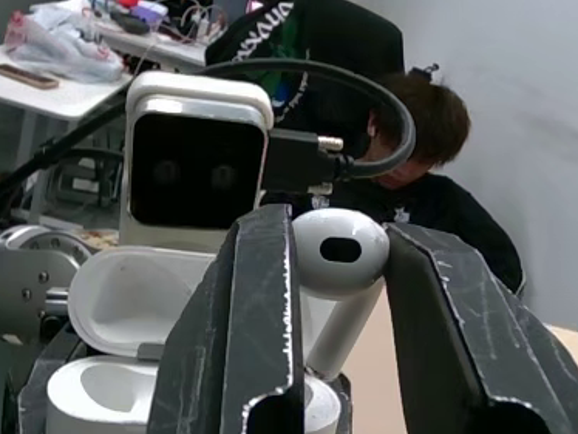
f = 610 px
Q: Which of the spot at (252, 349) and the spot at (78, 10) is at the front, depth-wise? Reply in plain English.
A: It's the spot at (252, 349).
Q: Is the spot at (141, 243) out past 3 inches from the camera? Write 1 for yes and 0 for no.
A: 1
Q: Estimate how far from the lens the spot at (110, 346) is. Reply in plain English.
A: Depth: 6.1 inches.
